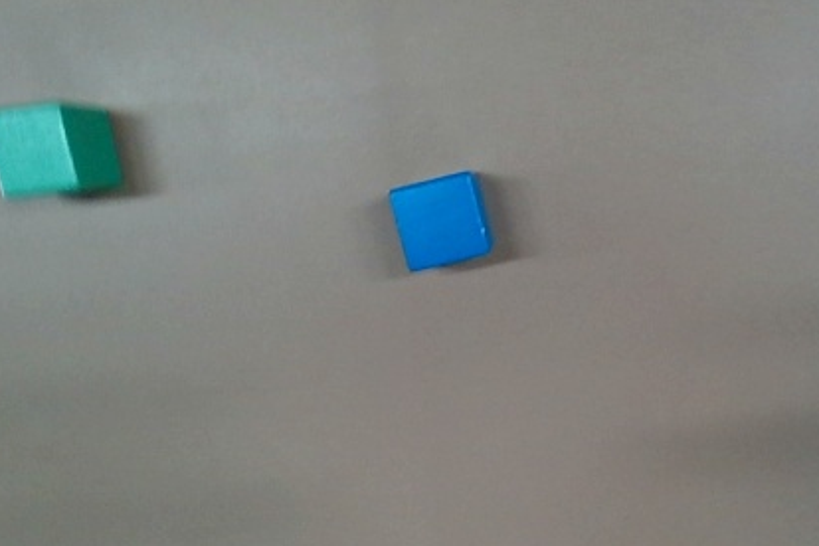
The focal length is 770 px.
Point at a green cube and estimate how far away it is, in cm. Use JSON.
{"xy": [56, 149], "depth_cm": 44.3}
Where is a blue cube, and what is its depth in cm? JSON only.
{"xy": [440, 220], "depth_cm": 44.6}
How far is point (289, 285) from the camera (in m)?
0.509
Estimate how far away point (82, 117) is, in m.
0.459
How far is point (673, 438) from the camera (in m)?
0.525
